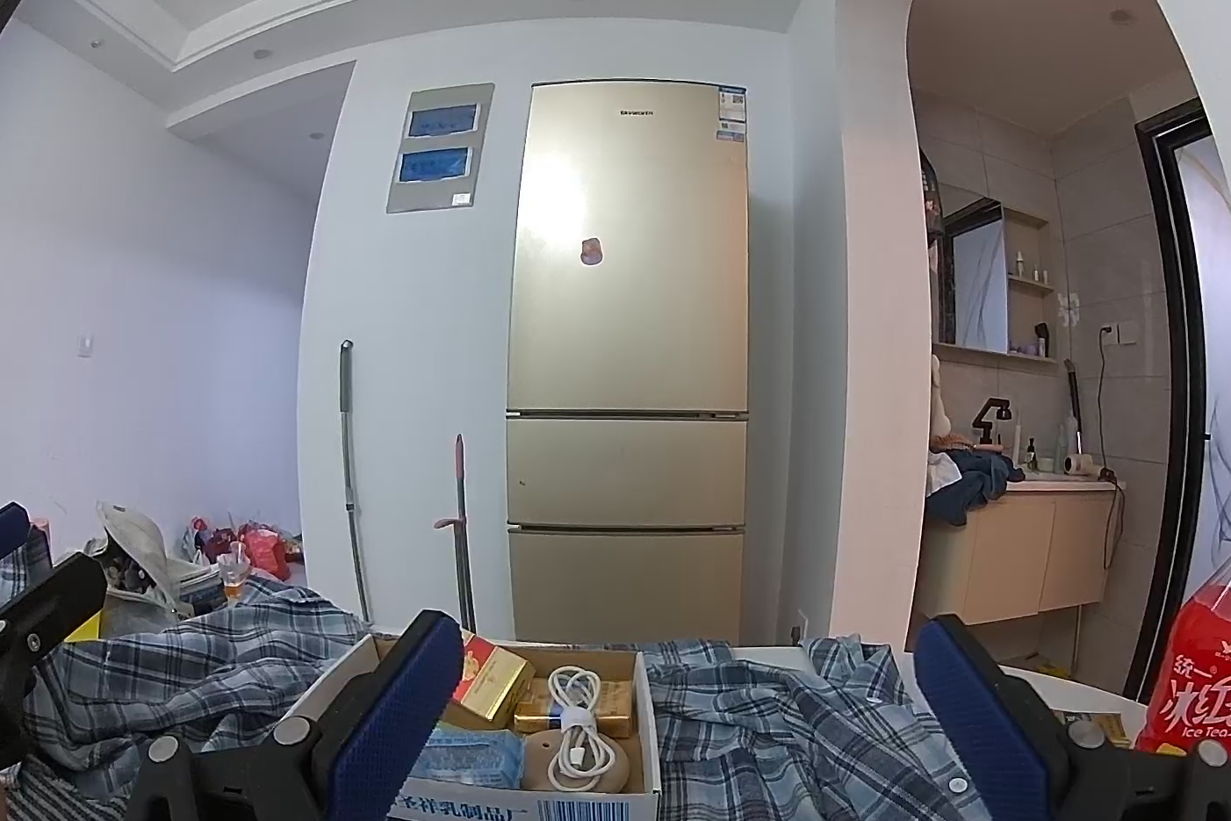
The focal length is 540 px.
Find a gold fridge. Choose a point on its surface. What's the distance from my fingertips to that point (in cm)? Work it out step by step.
Where the fingertips would meet: pixel (688, 608), depth: about 12.9 cm
Gold fridge: pixel (630, 436), depth: about 115.6 cm
Forward = object depth - fingertip depth = 115.6 - 12.9 = 102.7 cm
Right of the fingertips: about -11.6 cm
Down from the fingertips: about -8.6 cm
Total distance = sqrt(forward^2 + right^2 + down^2) = sqrt(102.7^2 + (-11.6)^2 + (-8.6)^2) = 103.7 cm
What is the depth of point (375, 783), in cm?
6.4
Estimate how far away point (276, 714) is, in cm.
29.8
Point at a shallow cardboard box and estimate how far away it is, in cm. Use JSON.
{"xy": [529, 814], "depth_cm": 24.0}
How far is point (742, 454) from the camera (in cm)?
118.0
